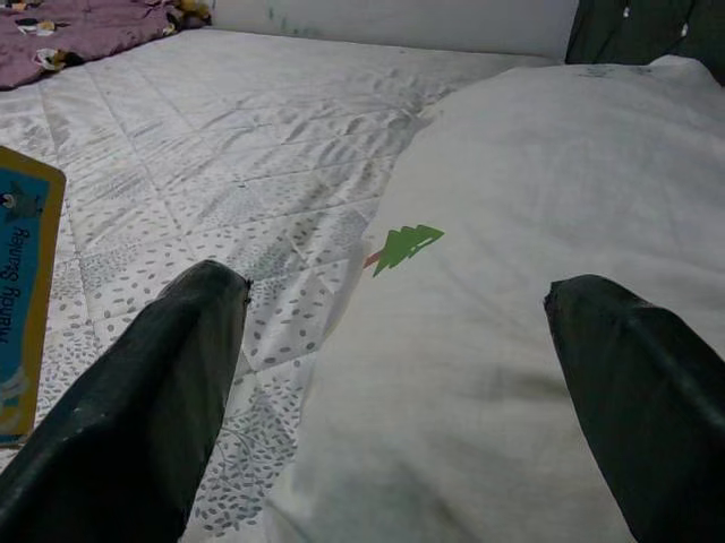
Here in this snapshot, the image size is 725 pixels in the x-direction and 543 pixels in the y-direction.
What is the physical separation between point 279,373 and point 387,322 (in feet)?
0.479

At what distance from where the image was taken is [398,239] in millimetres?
287

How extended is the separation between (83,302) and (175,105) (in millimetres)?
551

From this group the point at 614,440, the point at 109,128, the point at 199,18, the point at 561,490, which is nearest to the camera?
the point at 614,440

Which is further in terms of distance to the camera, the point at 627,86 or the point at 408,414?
the point at 627,86

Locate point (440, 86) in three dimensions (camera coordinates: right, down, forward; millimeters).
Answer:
(171, -391, 998)

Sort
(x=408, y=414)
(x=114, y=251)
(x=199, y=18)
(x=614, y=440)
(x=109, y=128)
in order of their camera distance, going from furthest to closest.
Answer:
(x=199, y=18)
(x=109, y=128)
(x=114, y=251)
(x=408, y=414)
(x=614, y=440)

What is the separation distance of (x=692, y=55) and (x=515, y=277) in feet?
1.688

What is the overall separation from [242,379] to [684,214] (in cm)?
29.1

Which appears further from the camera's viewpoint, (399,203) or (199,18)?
(199,18)

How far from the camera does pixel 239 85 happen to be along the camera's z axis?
3.134ft

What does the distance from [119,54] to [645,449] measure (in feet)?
4.466

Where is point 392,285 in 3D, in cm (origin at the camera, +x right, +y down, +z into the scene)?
(1.7, 1.0, 25.4)

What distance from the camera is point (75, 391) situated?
2.33 inches

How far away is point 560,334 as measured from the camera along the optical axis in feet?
0.327

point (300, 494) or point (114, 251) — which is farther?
point (114, 251)

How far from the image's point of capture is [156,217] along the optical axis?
52.4 cm

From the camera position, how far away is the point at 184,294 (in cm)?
7.9

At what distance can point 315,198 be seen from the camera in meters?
0.580

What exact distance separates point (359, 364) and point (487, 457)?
0.076 m

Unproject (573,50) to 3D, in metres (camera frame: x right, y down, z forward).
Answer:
(0.516, -0.527, 1.120)

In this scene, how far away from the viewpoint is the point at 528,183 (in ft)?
0.851

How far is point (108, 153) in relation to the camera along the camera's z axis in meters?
0.663
